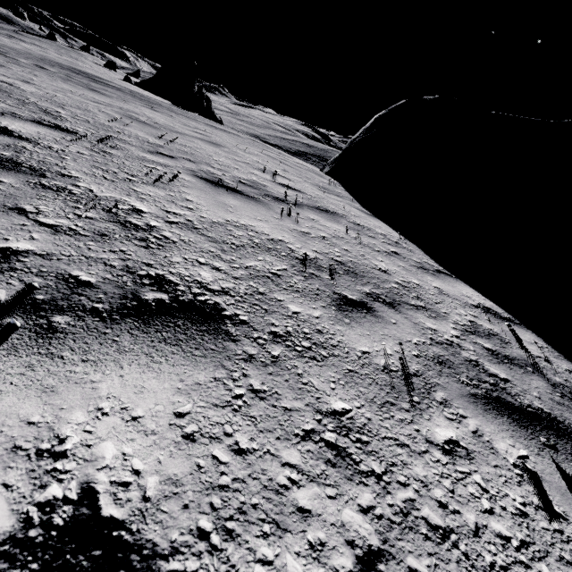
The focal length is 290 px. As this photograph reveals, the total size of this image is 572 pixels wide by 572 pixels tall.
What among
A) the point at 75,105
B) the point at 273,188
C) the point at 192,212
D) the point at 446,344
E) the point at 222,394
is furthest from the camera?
the point at 75,105

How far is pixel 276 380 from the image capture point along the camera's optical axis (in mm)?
1317

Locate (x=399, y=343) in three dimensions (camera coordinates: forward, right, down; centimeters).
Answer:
(186, 74, 37)

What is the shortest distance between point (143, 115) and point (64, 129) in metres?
4.36

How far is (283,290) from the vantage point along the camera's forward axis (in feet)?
6.75

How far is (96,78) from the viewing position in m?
14.1

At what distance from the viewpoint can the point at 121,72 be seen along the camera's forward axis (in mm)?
47875

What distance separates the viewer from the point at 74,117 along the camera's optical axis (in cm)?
474

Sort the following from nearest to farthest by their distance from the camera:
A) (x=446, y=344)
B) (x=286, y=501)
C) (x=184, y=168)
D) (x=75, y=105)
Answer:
1. (x=286, y=501)
2. (x=446, y=344)
3. (x=184, y=168)
4. (x=75, y=105)

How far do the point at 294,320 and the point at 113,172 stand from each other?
8.61 feet

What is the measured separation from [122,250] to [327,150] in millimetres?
87618

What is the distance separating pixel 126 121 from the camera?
5871 millimetres

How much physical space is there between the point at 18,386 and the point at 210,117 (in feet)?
211

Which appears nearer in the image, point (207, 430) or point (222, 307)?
point (207, 430)

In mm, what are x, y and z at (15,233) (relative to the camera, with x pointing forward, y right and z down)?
(1520, -1436, -278)

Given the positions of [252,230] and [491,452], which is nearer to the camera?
[491,452]

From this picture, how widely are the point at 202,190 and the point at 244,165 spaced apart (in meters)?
2.93

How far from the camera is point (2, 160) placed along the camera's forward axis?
228 cm

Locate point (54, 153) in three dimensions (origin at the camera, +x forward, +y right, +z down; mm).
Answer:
(2877, -2324, -1335)

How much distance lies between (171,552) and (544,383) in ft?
9.41

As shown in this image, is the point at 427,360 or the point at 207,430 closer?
the point at 207,430

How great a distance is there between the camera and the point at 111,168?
3068 mm

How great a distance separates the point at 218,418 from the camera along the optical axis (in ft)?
3.44
